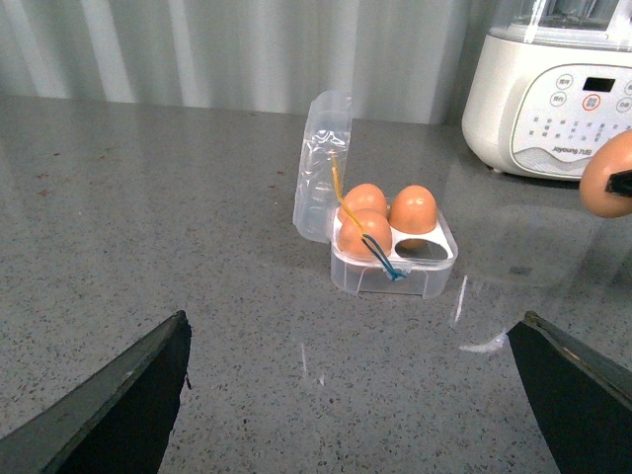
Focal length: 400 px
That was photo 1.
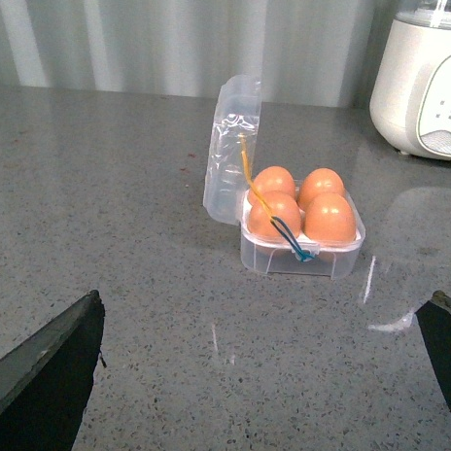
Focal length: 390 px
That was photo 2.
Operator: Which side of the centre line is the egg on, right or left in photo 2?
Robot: Right.
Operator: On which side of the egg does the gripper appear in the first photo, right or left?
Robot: Left.
